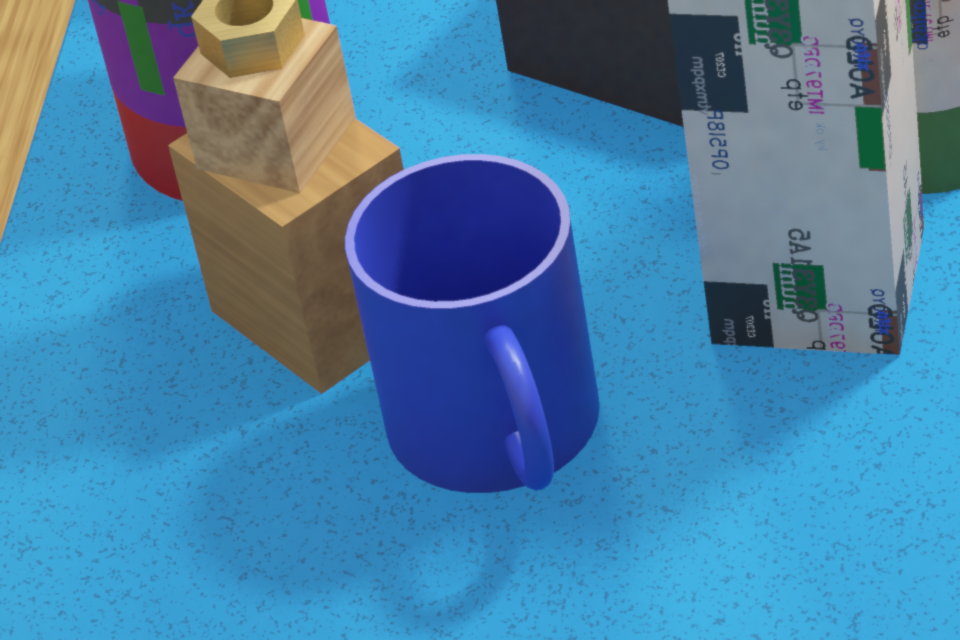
3D distance between the cube seen at (269,113) and the spot at pixel (337,13): 0.23 m.
depth diff the spot at pixel (337,13) - the spot at pixel (551,276): 0.26 m.
lens-to-cube seen at (269,113) distance: 1.20 m.
est. distance the mug seen at (482,357) to the nut seen at (248,34): 0.14 m.
